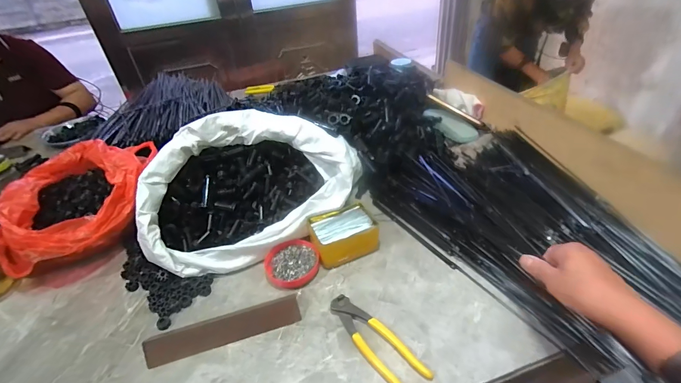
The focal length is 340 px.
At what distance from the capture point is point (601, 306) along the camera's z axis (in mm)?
349

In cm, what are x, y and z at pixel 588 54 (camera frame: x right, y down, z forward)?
(156.4, -86.8, 214.2)

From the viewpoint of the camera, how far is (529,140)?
0.71 metres

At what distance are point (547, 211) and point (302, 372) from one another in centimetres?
46.4

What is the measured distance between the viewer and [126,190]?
0.64 m

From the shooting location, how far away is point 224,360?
1.542 feet

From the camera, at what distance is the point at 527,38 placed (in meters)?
1.48

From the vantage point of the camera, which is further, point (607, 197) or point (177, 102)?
point (177, 102)

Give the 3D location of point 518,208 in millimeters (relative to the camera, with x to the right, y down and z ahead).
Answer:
(304, 29, 579)

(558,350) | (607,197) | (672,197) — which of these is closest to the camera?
(558,350)

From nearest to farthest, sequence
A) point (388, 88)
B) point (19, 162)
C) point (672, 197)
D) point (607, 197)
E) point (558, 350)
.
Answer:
1. point (558, 350)
2. point (672, 197)
3. point (607, 197)
4. point (388, 88)
5. point (19, 162)

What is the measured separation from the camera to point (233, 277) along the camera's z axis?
1.935 ft

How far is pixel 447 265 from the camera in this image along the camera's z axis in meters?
0.56

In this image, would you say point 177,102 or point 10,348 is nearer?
point 10,348

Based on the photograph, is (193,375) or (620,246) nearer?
(193,375)

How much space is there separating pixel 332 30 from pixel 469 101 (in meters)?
1.53

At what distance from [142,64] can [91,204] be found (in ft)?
4.69

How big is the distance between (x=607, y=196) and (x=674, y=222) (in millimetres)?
98

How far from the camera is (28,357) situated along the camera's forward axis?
0.51 metres

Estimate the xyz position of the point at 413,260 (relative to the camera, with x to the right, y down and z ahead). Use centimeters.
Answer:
(12.5, 11.8, 57.7)

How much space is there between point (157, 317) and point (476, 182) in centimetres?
60.1

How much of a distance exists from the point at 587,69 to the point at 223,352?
2.65 m

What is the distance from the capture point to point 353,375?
0.44 meters
